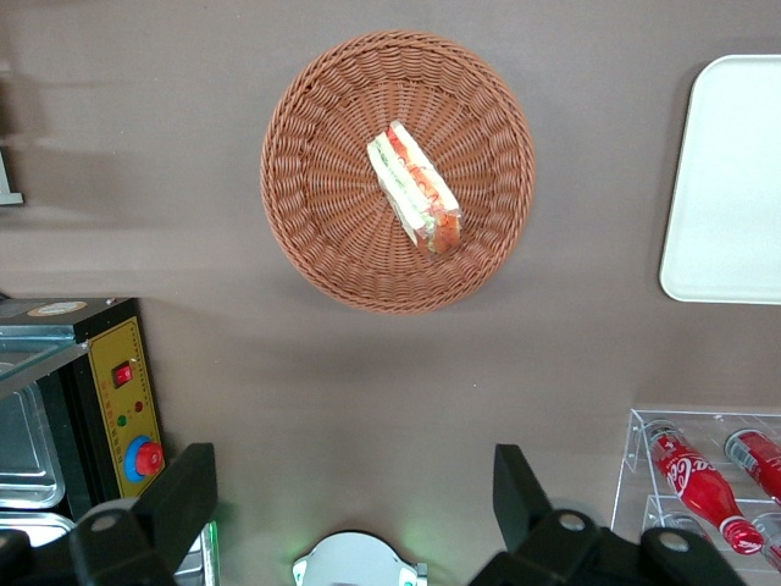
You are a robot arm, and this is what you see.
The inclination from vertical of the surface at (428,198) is 43 degrees.
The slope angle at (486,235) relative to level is 53 degrees.
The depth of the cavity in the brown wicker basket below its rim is 43 mm.
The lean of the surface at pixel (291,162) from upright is 32 degrees.
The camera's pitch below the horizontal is 74 degrees.
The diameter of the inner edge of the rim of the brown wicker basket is 273 mm.
